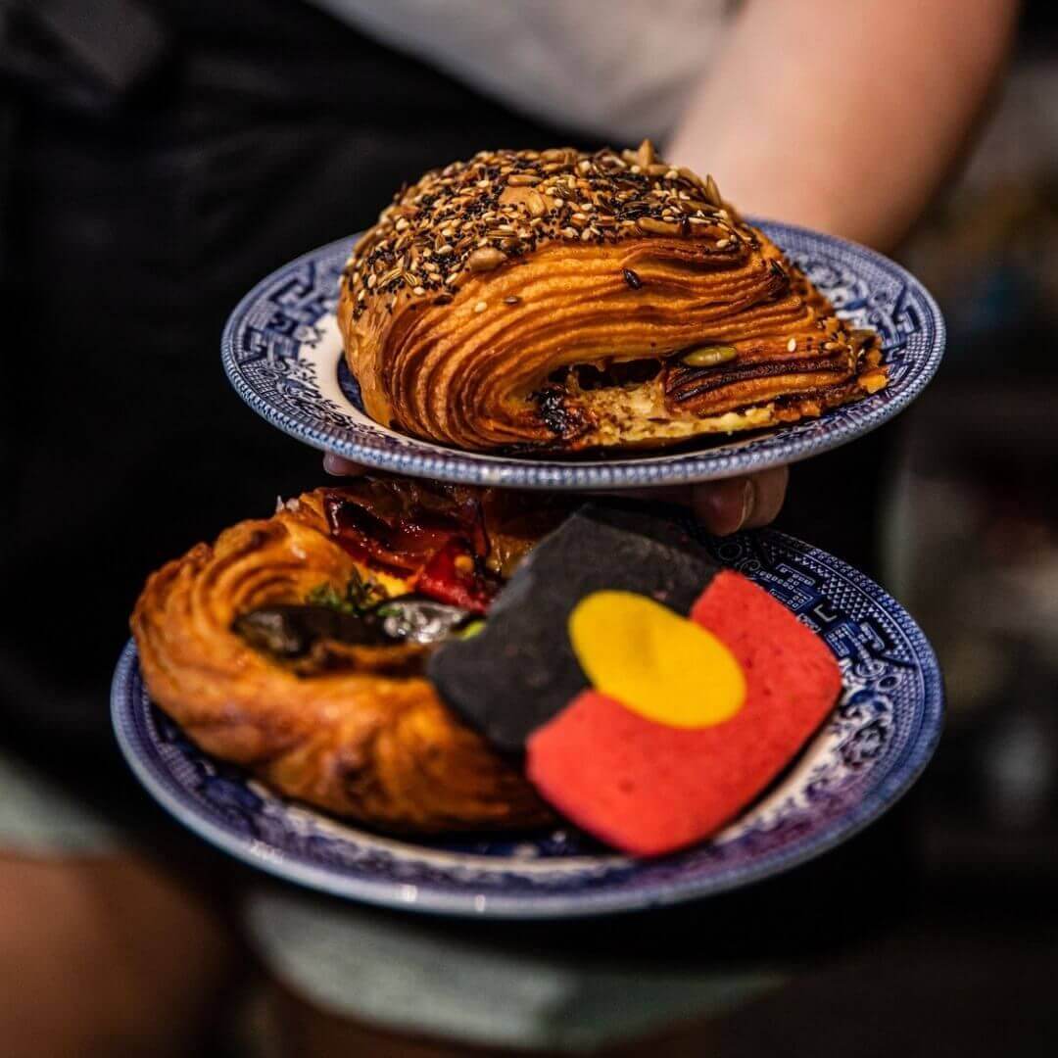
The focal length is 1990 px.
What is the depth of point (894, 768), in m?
0.425
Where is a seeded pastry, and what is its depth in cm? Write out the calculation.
Location: (584, 310)
Opposite edges: (343, 285), (876, 340)
Span in the image = sqrt((876 - 343)**2 + (340 - 285)**2) = 536 px
Real span ~ 13.4 cm
Depth = focal length * real span / span in the image = 1990 * 13.4 / 536 = 49.8 cm
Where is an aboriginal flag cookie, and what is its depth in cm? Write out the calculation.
Location: (639, 679)
Opposite edges: (446, 645), (804, 740)
Span in the image = sqrt((804 - 446)**2 + (740 - 645)**2) = 370 px
Real span ~ 8.1 cm
Depth = focal length * real span / span in the image = 1990 * 8.1 / 370 = 43.6 cm
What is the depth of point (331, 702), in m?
0.426
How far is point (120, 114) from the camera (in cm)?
63.4
